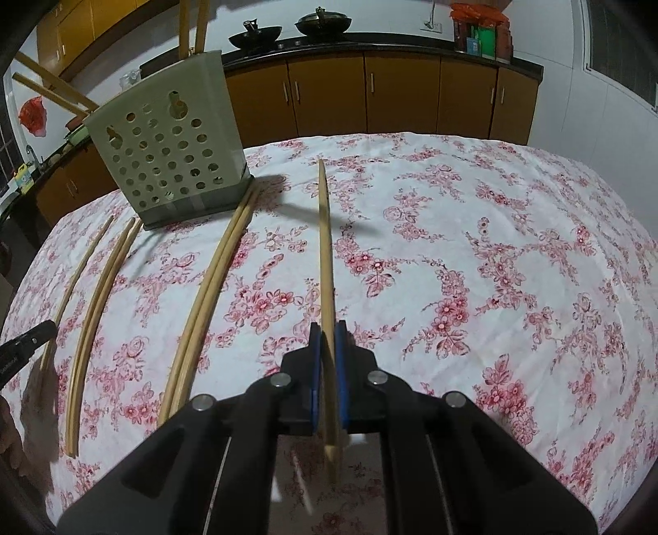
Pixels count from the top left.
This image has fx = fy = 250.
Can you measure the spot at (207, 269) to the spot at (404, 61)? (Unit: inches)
approx. 53 in
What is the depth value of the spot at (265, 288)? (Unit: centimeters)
approx. 15 cm
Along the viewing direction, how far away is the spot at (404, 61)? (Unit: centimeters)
approx. 90 cm
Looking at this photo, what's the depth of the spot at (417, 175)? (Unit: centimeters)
approx. 23 cm
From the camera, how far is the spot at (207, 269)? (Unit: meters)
approx. 0.17 m
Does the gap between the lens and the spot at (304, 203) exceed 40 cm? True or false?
false
